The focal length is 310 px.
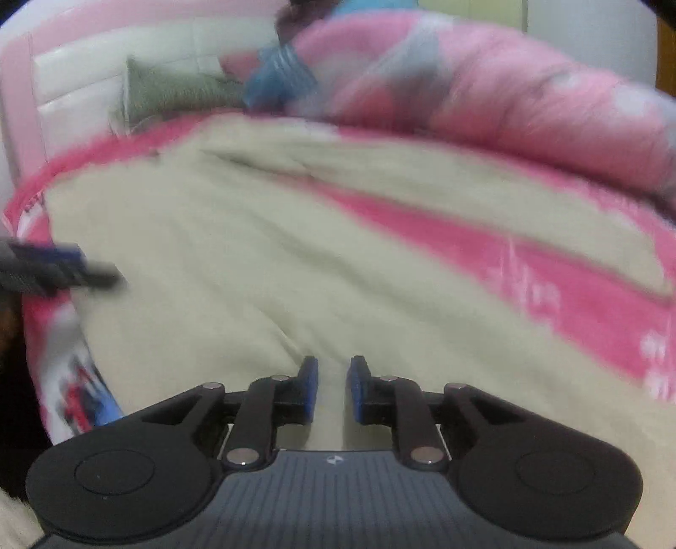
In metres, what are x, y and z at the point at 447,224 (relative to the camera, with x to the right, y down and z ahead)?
(0.096, -0.059, 0.262)

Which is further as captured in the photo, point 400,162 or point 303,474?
point 400,162

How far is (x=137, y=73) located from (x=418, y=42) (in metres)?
0.818

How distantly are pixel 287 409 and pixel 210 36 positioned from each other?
135.7 cm

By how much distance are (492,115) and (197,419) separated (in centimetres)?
59.1

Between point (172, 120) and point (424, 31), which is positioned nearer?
point (424, 31)

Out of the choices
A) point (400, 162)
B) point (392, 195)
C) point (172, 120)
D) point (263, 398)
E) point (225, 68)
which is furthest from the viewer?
point (225, 68)

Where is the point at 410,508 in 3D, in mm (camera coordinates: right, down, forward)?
(12, 36, 43)

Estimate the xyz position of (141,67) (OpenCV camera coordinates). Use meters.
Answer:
(-0.611, -0.695, 0.645)

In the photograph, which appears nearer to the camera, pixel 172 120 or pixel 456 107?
pixel 456 107

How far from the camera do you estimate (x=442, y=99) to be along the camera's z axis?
470 millimetres

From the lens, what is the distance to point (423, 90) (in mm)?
470

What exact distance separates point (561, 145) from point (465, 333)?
515 mm

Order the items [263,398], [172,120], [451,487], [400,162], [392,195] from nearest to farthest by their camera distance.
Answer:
[451,487]
[263,398]
[392,195]
[400,162]
[172,120]

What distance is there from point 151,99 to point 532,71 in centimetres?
92.0

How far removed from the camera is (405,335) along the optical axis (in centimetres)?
15.2

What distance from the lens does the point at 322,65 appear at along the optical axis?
0.546m

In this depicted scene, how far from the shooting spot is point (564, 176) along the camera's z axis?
42.8cm

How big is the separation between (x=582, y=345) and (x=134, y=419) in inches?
8.46

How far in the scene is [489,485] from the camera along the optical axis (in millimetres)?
46

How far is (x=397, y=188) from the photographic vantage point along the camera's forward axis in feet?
1.083

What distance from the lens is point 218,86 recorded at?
2.531 ft

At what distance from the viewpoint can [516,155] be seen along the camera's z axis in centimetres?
47.6
